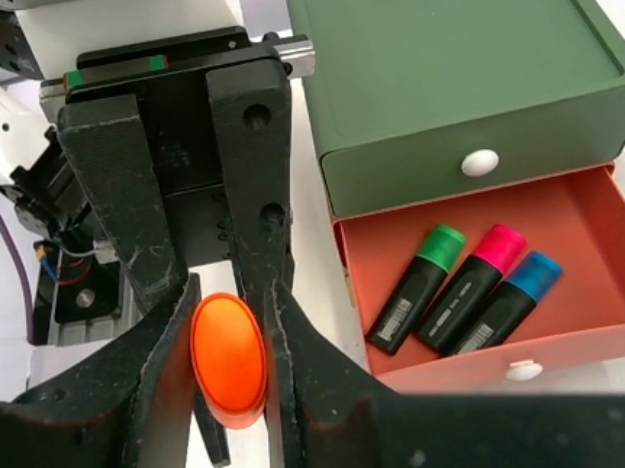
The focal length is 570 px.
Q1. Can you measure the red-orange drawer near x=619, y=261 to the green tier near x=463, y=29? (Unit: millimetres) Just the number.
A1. 191

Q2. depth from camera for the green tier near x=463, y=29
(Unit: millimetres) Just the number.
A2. 366

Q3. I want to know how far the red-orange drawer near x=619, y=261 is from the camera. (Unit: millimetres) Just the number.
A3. 406

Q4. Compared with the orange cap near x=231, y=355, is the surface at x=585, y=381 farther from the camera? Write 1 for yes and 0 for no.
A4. 1

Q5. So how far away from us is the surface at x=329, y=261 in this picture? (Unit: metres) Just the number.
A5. 0.542

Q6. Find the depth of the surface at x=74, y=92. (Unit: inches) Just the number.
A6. 5.7

